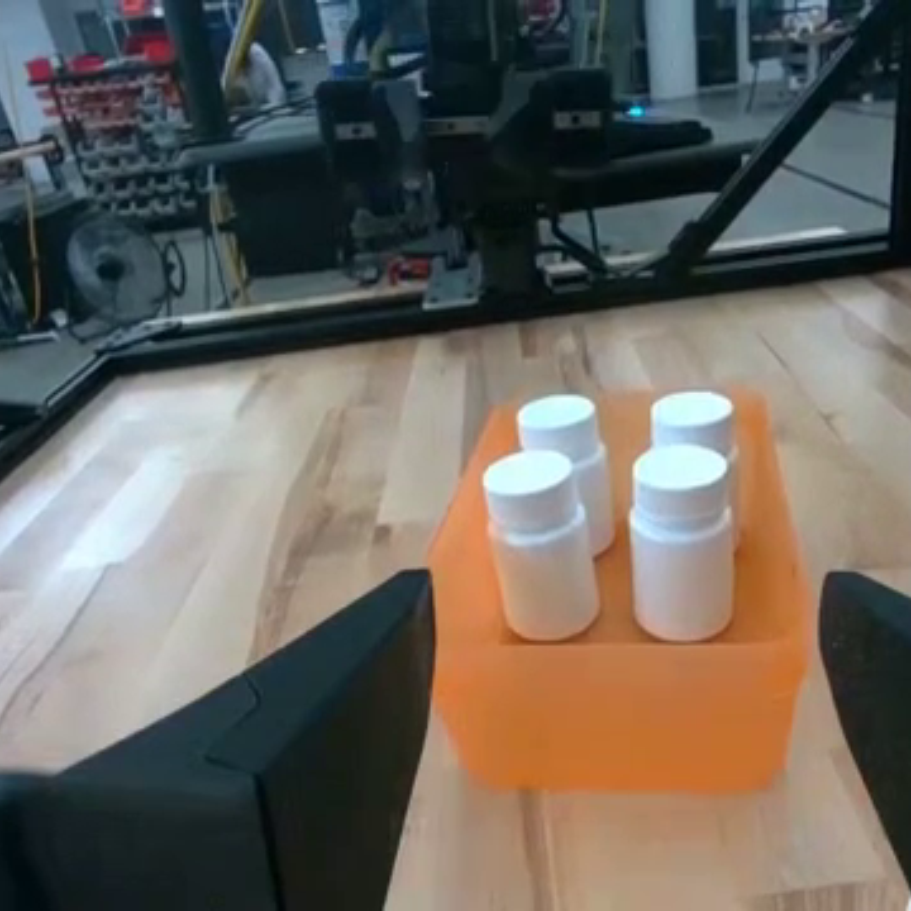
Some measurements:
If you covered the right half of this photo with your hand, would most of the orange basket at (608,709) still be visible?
No.

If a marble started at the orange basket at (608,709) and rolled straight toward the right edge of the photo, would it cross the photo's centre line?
No.

